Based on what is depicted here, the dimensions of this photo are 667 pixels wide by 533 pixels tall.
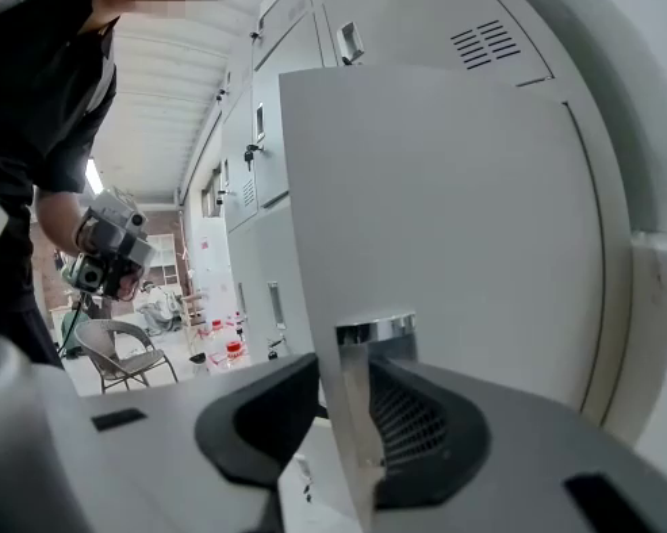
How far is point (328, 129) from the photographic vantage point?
10.7cm

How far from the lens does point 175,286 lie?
11.914ft

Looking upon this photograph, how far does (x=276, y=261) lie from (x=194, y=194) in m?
4.147

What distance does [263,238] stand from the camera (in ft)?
1.490

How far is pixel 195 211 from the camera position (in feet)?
11.313

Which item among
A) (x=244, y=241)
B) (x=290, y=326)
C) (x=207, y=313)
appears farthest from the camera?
(x=207, y=313)

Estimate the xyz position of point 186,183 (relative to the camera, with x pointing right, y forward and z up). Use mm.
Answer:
(-2814, 3290, 1533)

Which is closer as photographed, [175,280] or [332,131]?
[332,131]

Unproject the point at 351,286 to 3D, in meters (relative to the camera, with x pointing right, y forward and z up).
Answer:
(0.010, 0.113, -0.011)

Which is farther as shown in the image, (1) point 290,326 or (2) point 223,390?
(1) point 290,326

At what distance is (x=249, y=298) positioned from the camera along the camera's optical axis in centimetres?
61.4

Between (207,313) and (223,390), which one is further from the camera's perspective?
(207,313)

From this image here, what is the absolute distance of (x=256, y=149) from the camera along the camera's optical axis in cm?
43.5

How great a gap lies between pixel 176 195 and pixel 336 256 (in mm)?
5112

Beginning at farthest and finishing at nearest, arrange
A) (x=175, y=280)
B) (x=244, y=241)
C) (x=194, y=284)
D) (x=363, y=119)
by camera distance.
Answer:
(x=175, y=280), (x=194, y=284), (x=244, y=241), (x=363, y=119)

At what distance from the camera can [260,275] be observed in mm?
525

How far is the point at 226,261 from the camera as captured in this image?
1668 mm

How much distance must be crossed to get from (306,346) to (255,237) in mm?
308

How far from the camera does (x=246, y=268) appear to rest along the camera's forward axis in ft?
1.959

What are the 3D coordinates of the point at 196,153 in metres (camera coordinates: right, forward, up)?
(-2.051, 2.511, 1.636)

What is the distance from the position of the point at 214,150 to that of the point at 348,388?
10.894ft

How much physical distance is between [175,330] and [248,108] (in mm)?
3749

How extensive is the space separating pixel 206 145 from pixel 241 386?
10.926ft
